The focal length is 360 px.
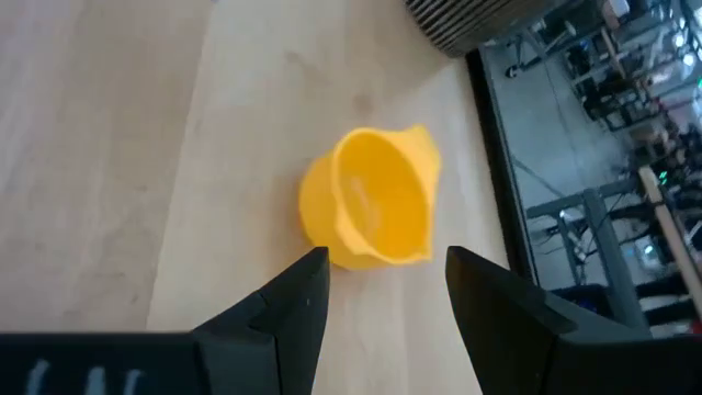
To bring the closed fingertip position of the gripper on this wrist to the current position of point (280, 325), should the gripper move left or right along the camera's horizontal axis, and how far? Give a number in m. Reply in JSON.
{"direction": "left", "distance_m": 0.023}

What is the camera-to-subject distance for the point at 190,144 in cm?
15.4

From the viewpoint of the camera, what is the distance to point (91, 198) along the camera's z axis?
122 mm

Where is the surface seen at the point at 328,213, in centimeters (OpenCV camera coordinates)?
(-1.1, 0.6, 15.9)

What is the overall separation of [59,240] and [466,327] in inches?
4.99

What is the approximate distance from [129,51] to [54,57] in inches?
1.09

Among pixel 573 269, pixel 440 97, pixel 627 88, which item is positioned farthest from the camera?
pixel 627 88

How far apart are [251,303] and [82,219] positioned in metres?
0.088

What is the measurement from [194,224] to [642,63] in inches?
191.51

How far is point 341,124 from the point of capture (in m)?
0.233

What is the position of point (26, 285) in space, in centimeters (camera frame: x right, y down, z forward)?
(-9.7, 2.6, 10.4)

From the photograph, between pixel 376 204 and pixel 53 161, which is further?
pixel 376 204

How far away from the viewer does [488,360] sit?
80 mm

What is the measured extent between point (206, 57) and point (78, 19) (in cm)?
5.2

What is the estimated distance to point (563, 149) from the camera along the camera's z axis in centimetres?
368.1

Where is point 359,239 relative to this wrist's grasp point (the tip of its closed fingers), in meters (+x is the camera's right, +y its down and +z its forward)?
(-0.008, -0.001, 0.046)

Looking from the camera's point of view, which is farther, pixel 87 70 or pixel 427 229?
pixel 427 229

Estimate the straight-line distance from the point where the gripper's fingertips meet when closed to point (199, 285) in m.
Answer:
0.078

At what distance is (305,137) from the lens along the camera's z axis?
8.08 inches

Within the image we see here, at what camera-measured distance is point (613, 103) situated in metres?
3.878

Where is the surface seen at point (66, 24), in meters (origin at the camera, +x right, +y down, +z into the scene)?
(-0.110, -0.067, 0.135)

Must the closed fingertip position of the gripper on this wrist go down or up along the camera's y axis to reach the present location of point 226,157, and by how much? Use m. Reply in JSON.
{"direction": "up", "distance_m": 0.038}

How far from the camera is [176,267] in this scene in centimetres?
13.4

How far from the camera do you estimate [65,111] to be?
0.125 m

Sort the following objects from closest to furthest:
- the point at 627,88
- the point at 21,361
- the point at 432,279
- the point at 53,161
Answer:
1. the point at 21,361
2. the point at 53,161
3. the point at 432,279
4. the point at 627,88

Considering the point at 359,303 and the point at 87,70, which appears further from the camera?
the point at 359,303

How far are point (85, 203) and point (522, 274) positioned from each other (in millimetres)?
334
